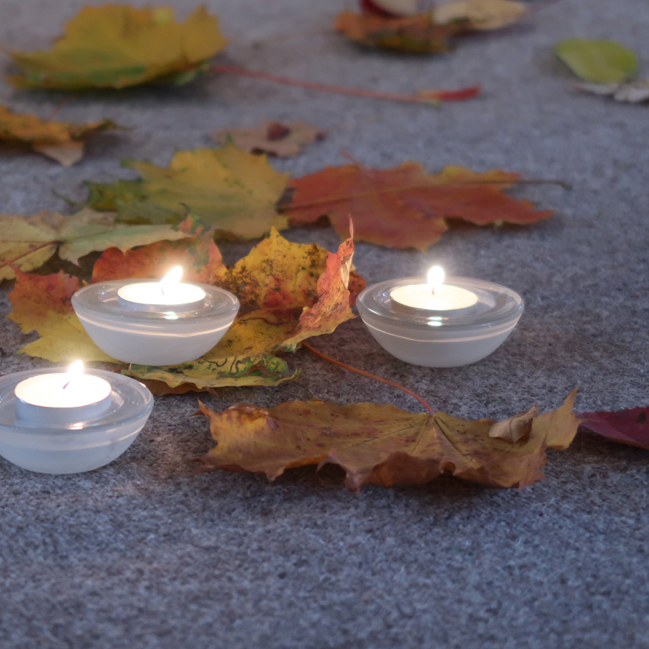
Depth estimate for the curled dry leaf at <380, 443>, please.
A: 92.7 centimetres
B: 176.8 centimetres
C: 337.5 centimetres
D: 48.5 centimetres
D

Please determine how far apart the curled dry leaf at <380, 443> and the lit tealight candle at <62, 397> are.
A: 116.3 centimetres
B: 27.0 centimetres
C: 56.1 centimetres
D: 13.0 centimetres
D

Check whether the distance from the camera to the frosted glass candle holder at <59, 425> exceeds 30 centimetres.
A: No
B: Yes
B

Depth reading at pixel <108, 553>?
A: 45.6 centimetres
B: 145.6 centimetres
C: 81.5 centimetres
A

Distance of the lit tealight candle at <62, 397> from the lens?
A: 47.7 centimetres
B: 25.3 centimetres
C: 13.5 centimetres
A

Is pixel <531, 536> nearer the camera than pixel <62, 349> is?
A: No
B: Yes
B

Please estimate how far pixel <62, 349> lies from the frosted glass candle holder at <59, 425>.
A: 25.7 centimetres
B: 15.9 centimetres
C: 6.1 centimetres
D: 9.9 centimetres
D

Does pixel <51, 287> fall at a range of less than 100 centimetres from the camera?
A: Yes
B: No
A

